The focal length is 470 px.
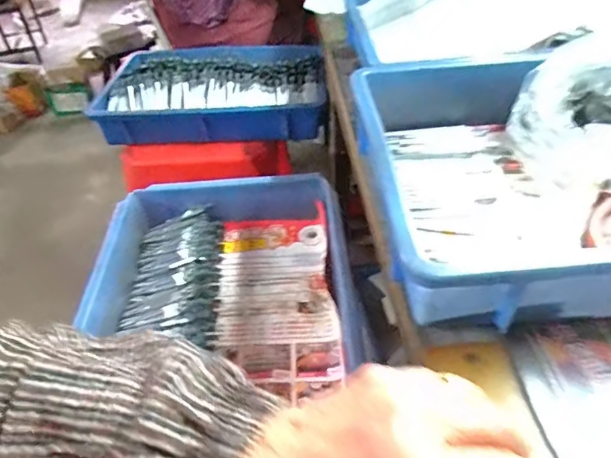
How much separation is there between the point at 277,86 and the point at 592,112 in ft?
1.663

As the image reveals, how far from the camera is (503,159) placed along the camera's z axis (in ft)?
1.606

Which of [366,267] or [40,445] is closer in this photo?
[40,445]

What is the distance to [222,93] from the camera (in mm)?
849

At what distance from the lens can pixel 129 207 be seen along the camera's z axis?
24.74 inches

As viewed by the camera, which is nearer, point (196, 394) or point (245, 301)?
point (196, 394)

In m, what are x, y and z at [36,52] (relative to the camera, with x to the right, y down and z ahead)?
(-1.324, -0.868, 2.255)

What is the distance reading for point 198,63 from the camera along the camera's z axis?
92.6 cm

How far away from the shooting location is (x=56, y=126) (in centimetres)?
175.1

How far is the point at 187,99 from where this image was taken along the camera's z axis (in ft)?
2.736

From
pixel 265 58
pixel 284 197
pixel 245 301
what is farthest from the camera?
pixel 265 58

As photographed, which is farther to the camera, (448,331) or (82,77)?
(82,77)

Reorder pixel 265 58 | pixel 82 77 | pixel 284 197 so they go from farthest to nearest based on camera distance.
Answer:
1. pixel 82 77
2. pixel 265 58
3. pixel 284 197

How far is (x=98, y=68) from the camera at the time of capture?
187.7 cm

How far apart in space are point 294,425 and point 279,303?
36.5cm

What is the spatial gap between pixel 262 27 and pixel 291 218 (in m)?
0.770

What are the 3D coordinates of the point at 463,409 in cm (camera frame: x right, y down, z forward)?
(6.9, 8.0, 21.3)

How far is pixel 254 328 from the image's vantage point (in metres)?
0.560

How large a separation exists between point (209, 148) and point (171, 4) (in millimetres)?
428

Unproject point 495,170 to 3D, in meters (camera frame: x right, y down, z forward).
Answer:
(0.185, -0.057, 0.477)

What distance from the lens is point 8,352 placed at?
0.857ft

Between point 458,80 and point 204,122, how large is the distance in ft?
1.562

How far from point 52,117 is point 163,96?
1274mm
